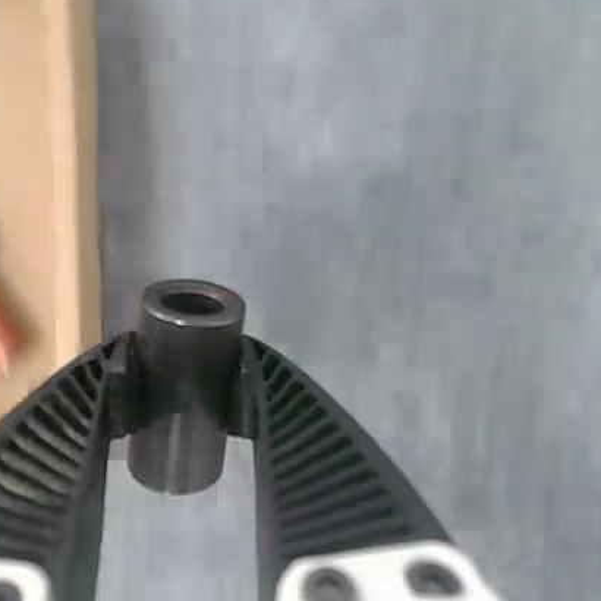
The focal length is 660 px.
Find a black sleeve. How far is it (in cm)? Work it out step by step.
Location: (182, 433)
Edges: (177, 495), (194, 280)
Size in the image = sqrt((194 - 177)**2 + (495 - 280)**2) = 216 px
Physical size ~ 4.0 cm
Distance = focal length * physical size / size in the image = 660 * 4.0 / 216 = 12.2 cm
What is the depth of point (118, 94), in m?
0.197
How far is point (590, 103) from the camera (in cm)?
19.4
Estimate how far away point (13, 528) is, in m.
0.082
